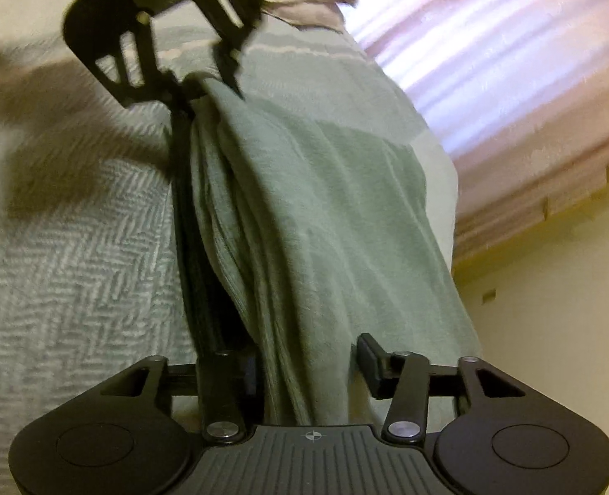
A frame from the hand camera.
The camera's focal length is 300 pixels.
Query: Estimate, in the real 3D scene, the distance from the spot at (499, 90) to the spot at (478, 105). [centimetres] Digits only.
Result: 16.2
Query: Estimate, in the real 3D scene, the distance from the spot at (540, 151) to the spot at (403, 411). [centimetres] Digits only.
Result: 190.6
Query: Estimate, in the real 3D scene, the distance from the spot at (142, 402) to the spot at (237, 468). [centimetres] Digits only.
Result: 3.1
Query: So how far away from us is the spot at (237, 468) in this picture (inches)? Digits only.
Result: 1.7
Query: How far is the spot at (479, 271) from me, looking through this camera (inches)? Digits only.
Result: 71.3
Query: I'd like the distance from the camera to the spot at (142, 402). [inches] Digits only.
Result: 2.3
